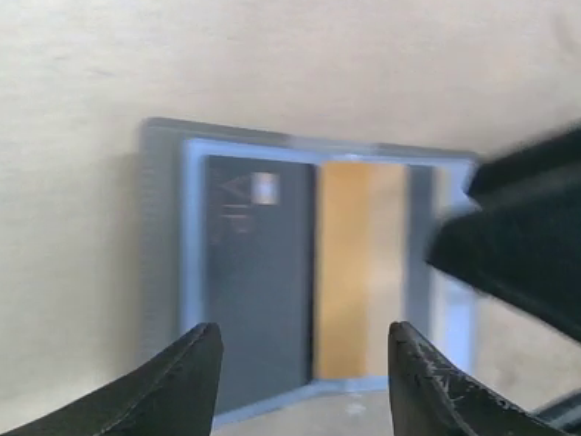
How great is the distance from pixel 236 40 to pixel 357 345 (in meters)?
0.126

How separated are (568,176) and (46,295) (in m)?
0.159

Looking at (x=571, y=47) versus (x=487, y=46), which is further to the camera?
(x=571, y=47)

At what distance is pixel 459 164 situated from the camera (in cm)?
25.1

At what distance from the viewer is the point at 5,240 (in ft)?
0.604

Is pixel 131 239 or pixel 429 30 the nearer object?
pixel 131 239

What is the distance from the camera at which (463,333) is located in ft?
0.817

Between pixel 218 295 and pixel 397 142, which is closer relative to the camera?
pixel 218 295

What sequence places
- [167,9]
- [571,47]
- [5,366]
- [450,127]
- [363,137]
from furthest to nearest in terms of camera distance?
1. [571,47]
2. [450,127]
3. [363,137]
4. [167,9]
5. [5,366]

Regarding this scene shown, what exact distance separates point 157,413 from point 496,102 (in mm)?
234

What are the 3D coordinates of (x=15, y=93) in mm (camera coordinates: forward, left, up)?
(185, 85, 38)

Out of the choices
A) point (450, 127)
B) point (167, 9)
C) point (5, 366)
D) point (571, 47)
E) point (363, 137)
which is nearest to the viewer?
point (5, 366)

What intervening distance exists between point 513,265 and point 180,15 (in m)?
0.148

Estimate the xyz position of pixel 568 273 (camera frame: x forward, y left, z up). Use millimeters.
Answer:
(113, -57, -11)

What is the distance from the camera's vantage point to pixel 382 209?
0.229 metres

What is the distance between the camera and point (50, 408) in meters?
0.190

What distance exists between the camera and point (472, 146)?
26.6 centimetres

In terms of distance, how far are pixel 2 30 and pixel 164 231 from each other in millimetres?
79

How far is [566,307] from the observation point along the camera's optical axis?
0.114 meters

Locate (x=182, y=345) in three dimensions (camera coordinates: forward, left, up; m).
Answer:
(0.124, 0.023, -0.027)

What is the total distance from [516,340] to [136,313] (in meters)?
0.189

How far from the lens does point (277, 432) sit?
8.87 inches

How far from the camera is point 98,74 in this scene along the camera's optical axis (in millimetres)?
195
